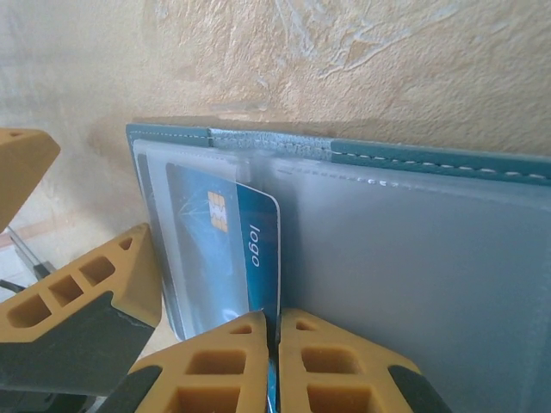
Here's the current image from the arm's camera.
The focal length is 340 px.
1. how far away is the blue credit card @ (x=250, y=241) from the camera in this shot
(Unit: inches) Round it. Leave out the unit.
4
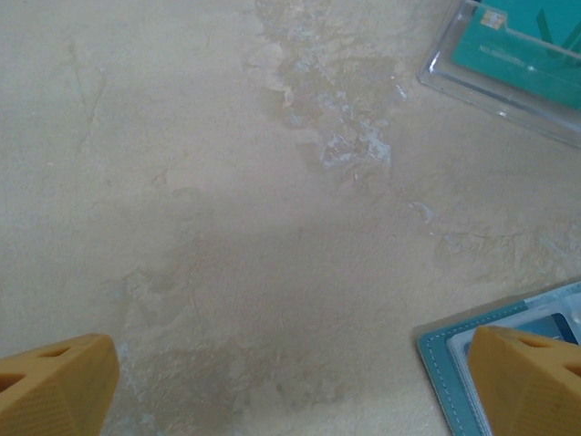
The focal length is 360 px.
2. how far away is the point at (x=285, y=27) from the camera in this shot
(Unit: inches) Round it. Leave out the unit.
9
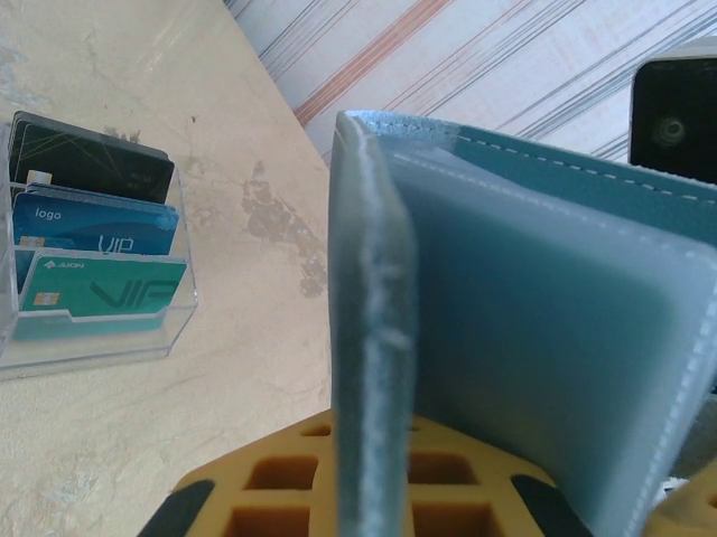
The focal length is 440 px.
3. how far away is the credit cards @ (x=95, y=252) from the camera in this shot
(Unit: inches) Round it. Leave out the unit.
9
